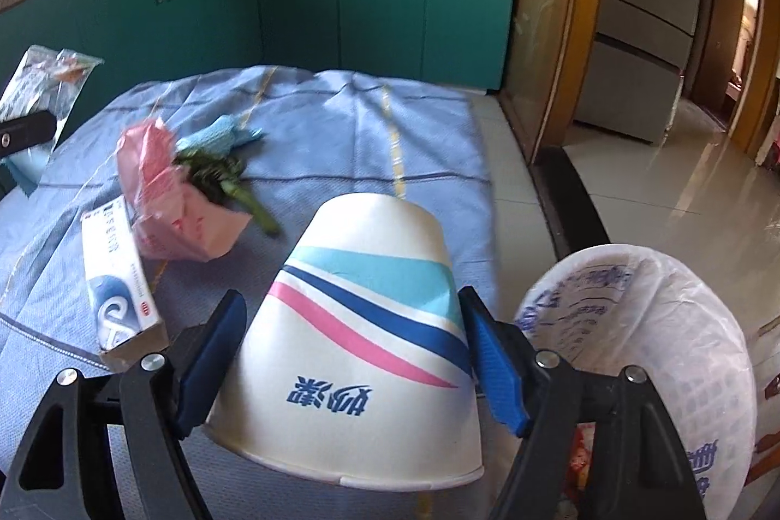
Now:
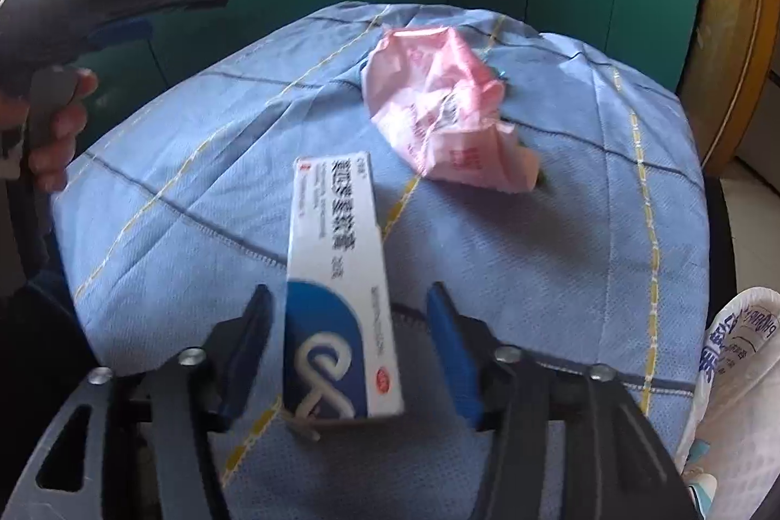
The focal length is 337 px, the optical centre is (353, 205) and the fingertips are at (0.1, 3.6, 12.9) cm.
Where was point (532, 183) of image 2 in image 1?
[226, 246]
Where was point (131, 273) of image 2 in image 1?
out of view
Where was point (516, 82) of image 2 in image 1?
[272, 136]
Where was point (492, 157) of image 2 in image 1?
[168, 237]
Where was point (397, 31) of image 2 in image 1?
[131, 129]
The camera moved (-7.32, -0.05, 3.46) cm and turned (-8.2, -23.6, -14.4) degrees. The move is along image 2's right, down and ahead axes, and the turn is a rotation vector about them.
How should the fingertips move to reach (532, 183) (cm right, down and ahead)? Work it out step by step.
Match in image 1: (226, 246)
Lens distortion: too large to triangulate
Estimated depth ≈ 14.8 cm
Right of the camera ≈ 8.8 cm
Down from the camera ≈ -1.1 cm
Offset = (right, down, depth) - fingertips = (8.8, -1.1, 14.8) - (0.1, 3.6, 12.9) = (8.7, -4.7, 1.9) cm
Between the fingers? no
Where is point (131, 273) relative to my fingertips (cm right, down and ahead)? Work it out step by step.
Match in image 1: out of view, so can't triangulate
Estimated depth ≈ 17.1 cm
Right of the camera ≈ -13.6 cm
Down from the camera ≈ 4.1 cm
Offset = (right, down, depth) - fingertips = (-13.6, 4.1, 17.1) - (0.1, 3.6, 12.9) = (-13.7, 0.5, 4.2) cm
Between the fingers? no
